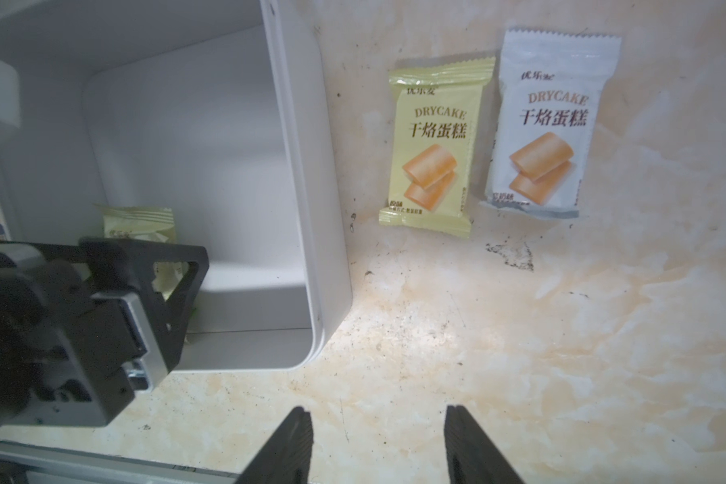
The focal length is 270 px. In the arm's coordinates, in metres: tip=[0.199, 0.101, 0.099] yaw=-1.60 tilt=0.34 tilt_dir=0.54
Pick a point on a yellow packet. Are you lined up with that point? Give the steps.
Yellow packet: pixel (437, 94)
Going straight down, the gripper lands at: (406, 308)
Gap right in the image ≈ 0.015 m
Gap up in the image ≈ 0.118 m
Image right, in the arm's axes = (cos(yaw), sin(yaw)) = (cos(-1.60), sin(-1.60)) = (-0.029, -1.000)
Image up, in the arm's axes = (-sin(yaw), cos(yaw)) = (1.000, -0.029)
Move = gap right × image right + gap up × image up = 0.015 × (-0.029, -1.000) + 0.118 × (1.000, -0.029) = (0.118, -0.018) m
New position = tip + move = (0.199, 0.101) + (0.118, -0.018) = (0.317, 0.083) m
Length of the move = √(0.118² + (-0.018)²) = 0.119 m
Lined up (within 0.02 m)? 0.119 ≥ 0.02, so no
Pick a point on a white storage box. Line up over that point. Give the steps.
White storage box: pixel (174, 94)
Going straight down, the gripper lands at: (406, 308)
Gap right in the image ≈ -0.155 m
Gap up in the image ≈ 0.130 m
Image right, in the arm's axes = (cos(yaw), sin(yaw)) = (cos(-1.60), sin(-1.60)) = (-0.029, -1.000)
Image up, in the arm's axes = (-sin(yaw), cos(yaw)) = (1.000, -0.029)
Move = gap right × image right + gap up × image up = -0.155 × (-0.029, -1.000) + 0.130 × (1.000, -0.029) = (0.134, 0.151) m
New position = tip + move = (0.199, 0.101) + (0.134, 0.151) = (0.333, 0.252) m
Length of the move = √(0.134² + 0.151²) = 0.202 m
Lined up to begin with (within 0.02 m)? 0.202 ≥ 0.02, so no
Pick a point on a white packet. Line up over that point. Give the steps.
White packet: pixel (555, 71)
Going straight down, the gripper lands at: (406, 308)
Gap right in the image ≈ 0.072 m
Gap up in the image ≈ 0.126 m
Image right, in the arm's axes = (cos(yaw), sin(yaw)) = (cos(-1.60), sin(-1.60)) = (-0.029, -1.000)
Image up, in the arm's axes = (-sin(yaw), cos(yaw)) = (1.000, -0.029)
Move = gap right × image right + gap up × image up = 0.072 × (-0.029, -1.000) + 0.126 × (1.000, -0.029) = (0.124, -0.076) m
New position = tip + move = (0.199, 0.101) + (0.124, -0.076) = (0.323, 0.025) m
Length of the move = √(0.124² + (-0.076)²) = 0.145 m
Lined up to begin with (within 0.02 m)? 0.145 ≥ 0.02, so no
